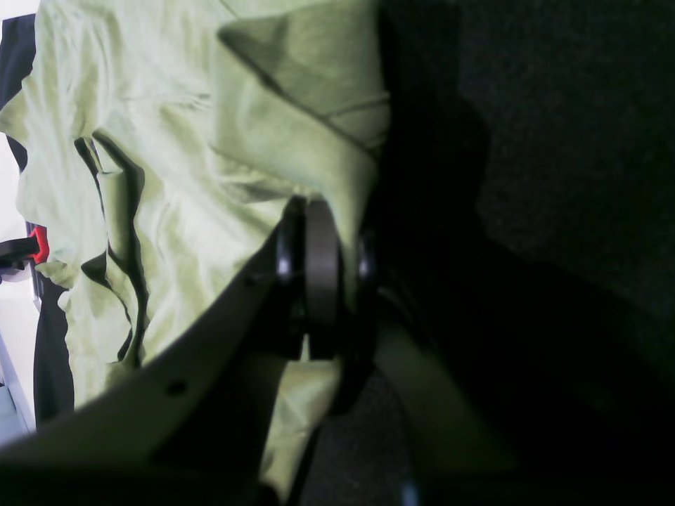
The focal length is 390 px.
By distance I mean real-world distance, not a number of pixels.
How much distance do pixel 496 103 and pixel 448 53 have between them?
0.018 metres

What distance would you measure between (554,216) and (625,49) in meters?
0.032

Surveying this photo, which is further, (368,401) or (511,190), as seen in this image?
(368,401)

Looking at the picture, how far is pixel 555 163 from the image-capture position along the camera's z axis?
0.079 meters

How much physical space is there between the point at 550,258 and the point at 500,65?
1.69 inches

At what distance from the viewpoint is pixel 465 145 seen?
9.1 cm

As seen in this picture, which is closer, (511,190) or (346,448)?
(511,190)

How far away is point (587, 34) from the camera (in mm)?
72

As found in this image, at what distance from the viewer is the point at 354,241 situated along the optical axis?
0.094 metres

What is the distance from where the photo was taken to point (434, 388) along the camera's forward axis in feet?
0.204

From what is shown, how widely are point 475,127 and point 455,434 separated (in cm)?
6.7

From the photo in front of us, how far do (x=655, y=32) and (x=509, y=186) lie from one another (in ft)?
0.115

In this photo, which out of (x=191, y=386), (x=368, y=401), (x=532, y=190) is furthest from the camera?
(x=368, y=401)

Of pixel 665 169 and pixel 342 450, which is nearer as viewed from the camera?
pixel 665 169

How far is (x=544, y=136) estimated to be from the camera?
7.9 cm

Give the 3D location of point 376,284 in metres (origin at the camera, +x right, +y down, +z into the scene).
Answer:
(0.009, 0.007, 0.088)

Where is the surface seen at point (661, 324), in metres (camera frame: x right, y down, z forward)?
(0.061, 0.013, 0.072)

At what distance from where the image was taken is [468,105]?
0.090 meters

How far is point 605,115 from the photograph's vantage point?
0.237ft

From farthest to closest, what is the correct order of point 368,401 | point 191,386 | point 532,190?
point 368,401
point 532,190
point 191,386

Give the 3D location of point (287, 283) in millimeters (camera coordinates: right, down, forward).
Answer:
(-11, 7, 87)

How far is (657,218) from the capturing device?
0.228 feet

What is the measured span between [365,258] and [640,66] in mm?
62
